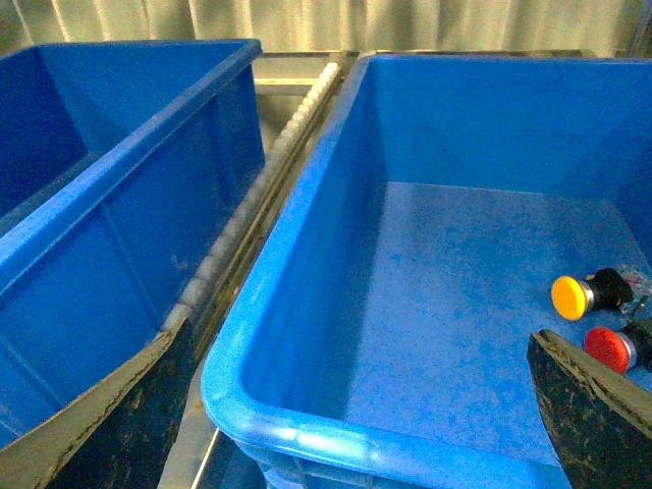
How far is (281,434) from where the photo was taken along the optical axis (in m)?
0.14

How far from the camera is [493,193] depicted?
1.760ft

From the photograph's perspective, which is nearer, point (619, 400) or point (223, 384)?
point (619, 400)

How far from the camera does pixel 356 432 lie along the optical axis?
0.14 m

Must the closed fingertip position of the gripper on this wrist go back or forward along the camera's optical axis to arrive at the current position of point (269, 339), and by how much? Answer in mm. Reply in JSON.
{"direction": "forward", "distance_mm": 93}

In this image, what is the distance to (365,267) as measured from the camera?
0.45 metres

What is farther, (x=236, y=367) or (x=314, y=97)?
(x=314, y=97)

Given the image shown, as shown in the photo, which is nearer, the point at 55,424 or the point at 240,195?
the point at 55,424

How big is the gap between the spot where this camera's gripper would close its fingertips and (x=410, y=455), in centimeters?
5.6

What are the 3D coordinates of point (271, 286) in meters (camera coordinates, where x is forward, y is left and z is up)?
(0.195, 0.025, -0.018)

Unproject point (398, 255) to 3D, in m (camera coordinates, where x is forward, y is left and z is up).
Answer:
(0.460, -0.084, -0.007)

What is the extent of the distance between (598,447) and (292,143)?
1.960 ft

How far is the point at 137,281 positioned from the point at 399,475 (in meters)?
0.28

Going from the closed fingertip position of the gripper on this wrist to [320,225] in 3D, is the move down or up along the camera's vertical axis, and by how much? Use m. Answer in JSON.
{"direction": "up", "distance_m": 0.038}

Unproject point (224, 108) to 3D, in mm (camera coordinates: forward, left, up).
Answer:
(470, 116, 163)

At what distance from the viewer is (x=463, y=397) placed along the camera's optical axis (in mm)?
322

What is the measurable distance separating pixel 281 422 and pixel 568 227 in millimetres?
462

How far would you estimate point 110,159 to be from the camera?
289 millimetres

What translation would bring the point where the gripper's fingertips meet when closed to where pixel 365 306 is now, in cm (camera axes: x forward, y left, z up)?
(30.5, -3.3, -3.5)

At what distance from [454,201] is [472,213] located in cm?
3.1

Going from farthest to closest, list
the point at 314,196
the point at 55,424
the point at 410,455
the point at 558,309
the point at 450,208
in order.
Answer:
the point at 450,208 → the point at 558,309 → the point at 314,196 → the point at 410,455 → the point at 55,424

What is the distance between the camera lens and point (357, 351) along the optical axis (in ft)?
1.19

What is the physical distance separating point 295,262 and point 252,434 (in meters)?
0.10

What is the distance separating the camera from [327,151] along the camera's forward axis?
30.7 centimetres

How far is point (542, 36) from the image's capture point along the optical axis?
0.89m

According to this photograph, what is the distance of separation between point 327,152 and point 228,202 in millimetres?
251

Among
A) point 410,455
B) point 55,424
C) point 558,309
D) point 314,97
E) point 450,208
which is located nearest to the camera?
point 55,424
